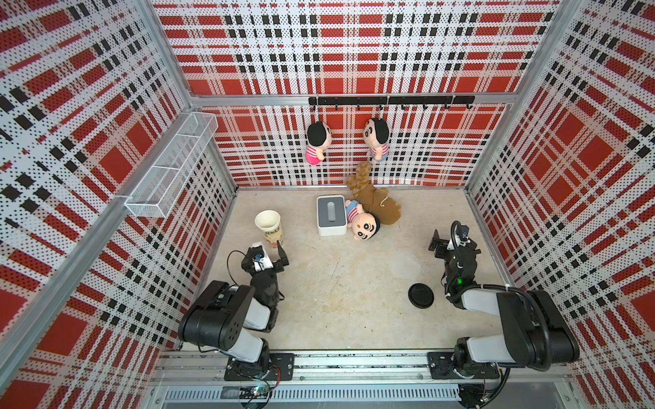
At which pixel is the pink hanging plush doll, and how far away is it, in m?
(318, 135), 0.959 m
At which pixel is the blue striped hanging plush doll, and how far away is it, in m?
(376, 132), 0.935 m
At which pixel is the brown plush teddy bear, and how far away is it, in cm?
(373, 199), 103.5 cm
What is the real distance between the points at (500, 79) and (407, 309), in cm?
87.0
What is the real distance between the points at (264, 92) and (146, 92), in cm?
35.0
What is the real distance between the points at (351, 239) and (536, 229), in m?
0.654
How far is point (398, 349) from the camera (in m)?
0.783
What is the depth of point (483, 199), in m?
1.182
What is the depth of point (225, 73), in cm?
85.5
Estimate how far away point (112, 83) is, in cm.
62.4
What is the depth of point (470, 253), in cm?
69.9
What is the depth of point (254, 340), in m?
0.624
